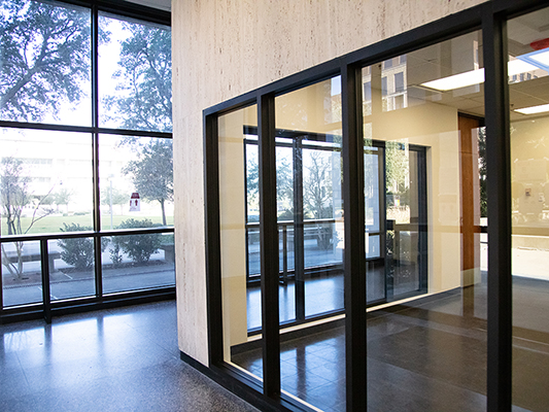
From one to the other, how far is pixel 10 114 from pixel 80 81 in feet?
3.15

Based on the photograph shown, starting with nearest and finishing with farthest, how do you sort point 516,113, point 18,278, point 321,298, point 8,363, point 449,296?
1. point 516,113
2. point 449,296
3. point 321,298
4. point 8,363
5. point 18,278

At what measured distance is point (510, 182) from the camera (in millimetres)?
1627

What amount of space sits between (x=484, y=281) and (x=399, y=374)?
76 centimetres

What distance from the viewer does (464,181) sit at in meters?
1.81

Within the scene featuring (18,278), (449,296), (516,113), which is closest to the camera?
(516,113)

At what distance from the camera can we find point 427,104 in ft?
6.44

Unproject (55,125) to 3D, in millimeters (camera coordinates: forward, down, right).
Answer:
(5490, -1054, -2859)

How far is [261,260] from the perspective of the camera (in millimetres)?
3007

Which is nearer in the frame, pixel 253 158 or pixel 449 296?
pixel 449 296

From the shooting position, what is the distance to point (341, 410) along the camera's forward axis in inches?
97.9

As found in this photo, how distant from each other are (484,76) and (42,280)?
535 centimetres

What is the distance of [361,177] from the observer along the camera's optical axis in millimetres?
2271

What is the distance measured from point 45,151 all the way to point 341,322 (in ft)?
15.6

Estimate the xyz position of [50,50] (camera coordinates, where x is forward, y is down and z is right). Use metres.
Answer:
(5.46, -2.01, -2.89)

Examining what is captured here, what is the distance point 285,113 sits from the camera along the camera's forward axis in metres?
2.86

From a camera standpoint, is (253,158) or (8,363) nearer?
(253,158)

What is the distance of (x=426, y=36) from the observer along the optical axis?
183cm

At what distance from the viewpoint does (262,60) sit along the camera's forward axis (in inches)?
113

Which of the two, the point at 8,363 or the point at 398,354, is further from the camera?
the point at 8,363

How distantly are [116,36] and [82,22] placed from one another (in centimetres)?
45

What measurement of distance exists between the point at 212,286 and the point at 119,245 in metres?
2.98

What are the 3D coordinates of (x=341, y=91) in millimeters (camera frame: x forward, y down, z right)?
(2343, -642, 374)
